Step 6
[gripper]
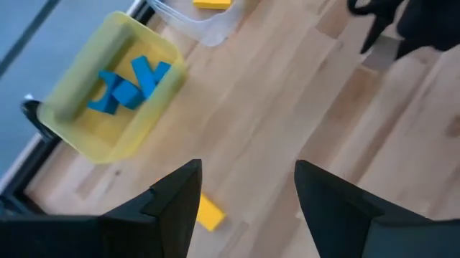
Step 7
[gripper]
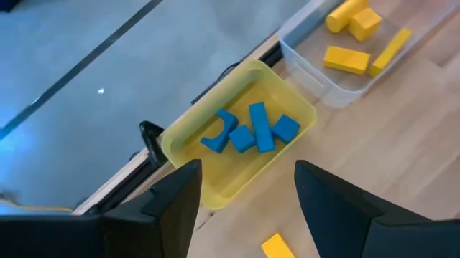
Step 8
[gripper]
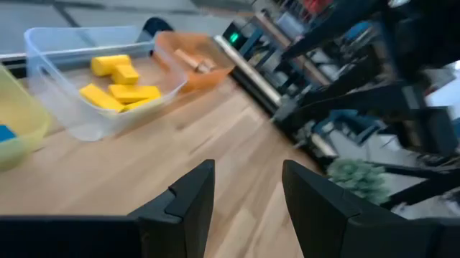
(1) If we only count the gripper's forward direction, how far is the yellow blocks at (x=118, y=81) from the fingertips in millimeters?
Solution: 304 mm
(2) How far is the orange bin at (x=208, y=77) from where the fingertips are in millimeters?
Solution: 448 mm
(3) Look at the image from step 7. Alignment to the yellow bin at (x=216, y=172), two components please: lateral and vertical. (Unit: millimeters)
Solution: Left 35 mm and down 129 mm
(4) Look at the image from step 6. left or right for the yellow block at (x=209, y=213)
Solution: Left
